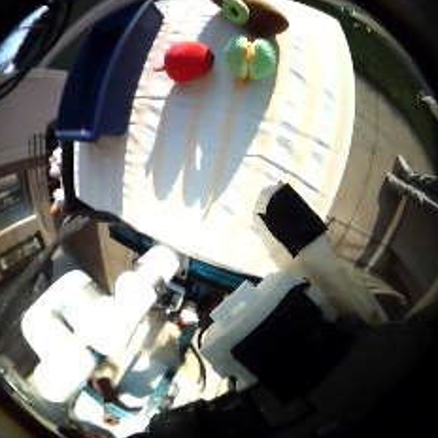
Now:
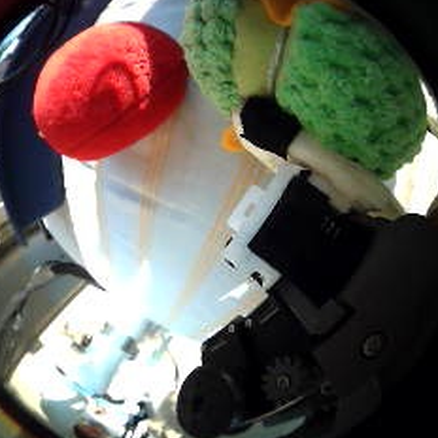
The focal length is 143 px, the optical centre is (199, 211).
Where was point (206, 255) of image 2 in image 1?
[230, 123]
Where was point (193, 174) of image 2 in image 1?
[218, 87]
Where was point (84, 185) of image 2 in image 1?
[150, 114]
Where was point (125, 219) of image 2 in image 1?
[181, 121]
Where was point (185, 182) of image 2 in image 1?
[216, 90]
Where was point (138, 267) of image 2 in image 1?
[183, 159]
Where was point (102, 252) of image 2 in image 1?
[151, 165]
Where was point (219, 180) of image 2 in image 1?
[229, 86]
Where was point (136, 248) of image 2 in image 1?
[185, 139]
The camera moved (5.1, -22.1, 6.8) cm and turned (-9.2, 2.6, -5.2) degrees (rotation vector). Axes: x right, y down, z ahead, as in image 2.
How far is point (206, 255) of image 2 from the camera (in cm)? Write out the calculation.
In image 1: (230, 123)
Lens distortion: too large to triangulate
Depth ≈ 12.7 cm
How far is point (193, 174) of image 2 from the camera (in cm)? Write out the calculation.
In image 1: (218, 87)
Lens distortion: too large to triangulate
Depth ≈ 9.9 cm
